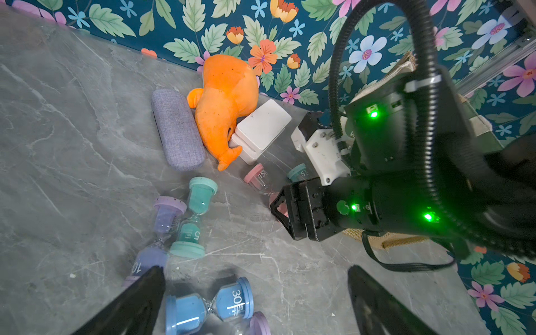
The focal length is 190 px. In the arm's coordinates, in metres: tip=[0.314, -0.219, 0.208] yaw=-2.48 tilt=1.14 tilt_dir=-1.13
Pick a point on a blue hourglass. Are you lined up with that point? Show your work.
Blue hourglass: pixel (209, 304)
Spot straight below the gripper: (198, 296)
Gap right in the picture ≈ 0.016 m
Gap up in the picture ≈ -0.007 m
Picture right, in the arm's axes = (cos(yaw), sin(yaw)) = (cos(-2.48), sin(-2.48)) = (-0.789, -0.614)
Picture up, in the arm's axes = (-sin(yaw), cos(yaw)) = (0.614, -0.789)
Move = gap right × picture right + gap up × picture up = 0.016 × (-0.789, -0.614) + (-0.007) × (0.614, -0.789) = (-0.017, -0.004) m
Goal = tip + move = (0.314, -0.219) + (-0.017, -0.004) = (0.297, -0.223) m
Distance to move = √((-0.017)² + (-0.004)²) = 0.017 m
Lined up (within 0.02 m)? 0.017 < 0.02, so yes
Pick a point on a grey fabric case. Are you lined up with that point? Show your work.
Grey fabric case: pixel (177, 130)
Spot straight below the gripper: (198, 296)
Gap right in the picture ≈ -0.074 m
Gap up in the picture ≈ 0.207 m
Picture right, in the arm's axes = (cos(yaw), sin(yaw)) = (cos(-2.48), sin(-2.48)) = (-0.789, -0.614)
Picture up, in the arm's axes = (-sin(yaw), cos(yaw)) = (0.614, -0.789)
Move = gap right × picture right + gap up × picture up = -0.074 × (-0.789, -0.614) + 0.207 × (0.614, -0.789) = (0.185, -0.118) m
Goal = tip + move = (0.314, -0.219) + (0.185, -0.118) = (0.499, -0.337) m
Distance to move = √(0.185² + (-0.118)²) = 0.219 m
Lined up (within 0.02 m)? 0.219 ≥ 0.02, so no
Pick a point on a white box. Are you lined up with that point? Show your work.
White box: pixel (261, 128)
Spot straight below the gripper: (198, 296)
Gap right in the picture ≈ 0.066 m
Gap up in the picture ≈ 0.257 m
Picture right, in the arm's axes = (cos(yaw), sin(yaw)) = (cos(-2.48), sin(-2.48)) = (-0.789, -0.614)
Picture up, in the arm's axes = (-sin(yaw), cos(yaw)) = (0.614, -0.789)
Move = gap right × picture right + gap up × picture up = 0.066 × (-0.789, -0.614) + 0.257 × (0.614, -0.789) = (0.106, -0.243) m
Goal = tip + move = (0.314, -0.219) + (0.106, -0.243) = (0.420, -0.462) m
Distance to move = √(0.106² + (-0.243)²) = 0.265 m
Lined up (within 0.02 m)? 0.265 ≥ 0.02, so no
